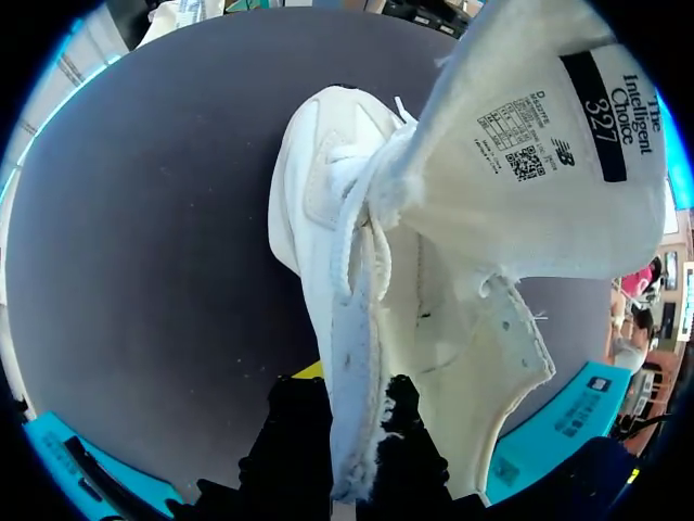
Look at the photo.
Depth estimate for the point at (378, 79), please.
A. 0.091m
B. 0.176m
B.
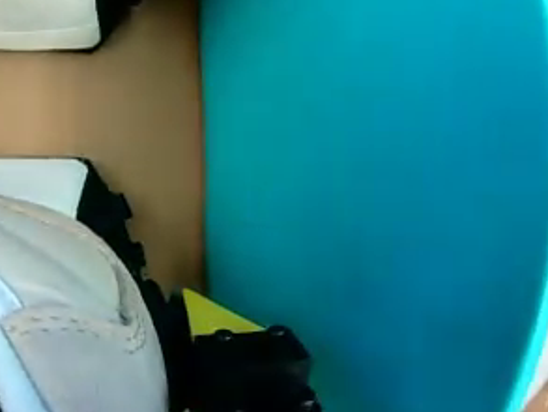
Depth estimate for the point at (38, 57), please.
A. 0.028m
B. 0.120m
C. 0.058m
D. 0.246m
B.
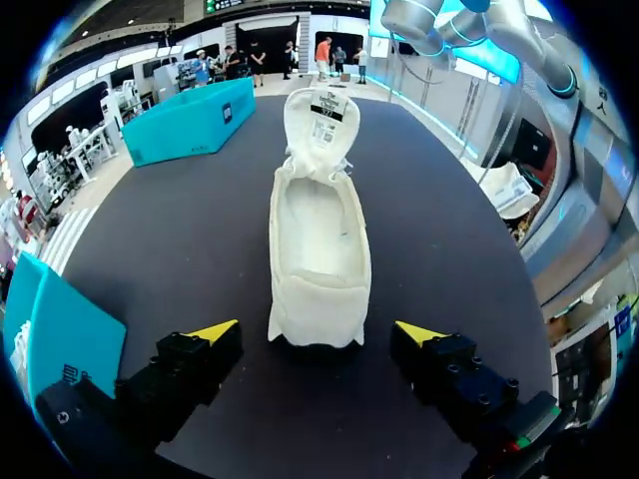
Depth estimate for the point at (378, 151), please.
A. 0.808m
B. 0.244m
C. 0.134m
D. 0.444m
D.
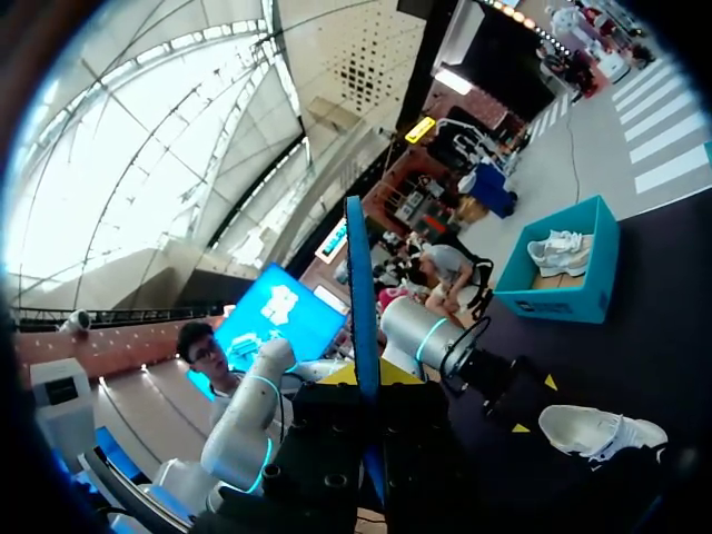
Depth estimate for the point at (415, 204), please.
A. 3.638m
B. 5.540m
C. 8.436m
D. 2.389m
B.
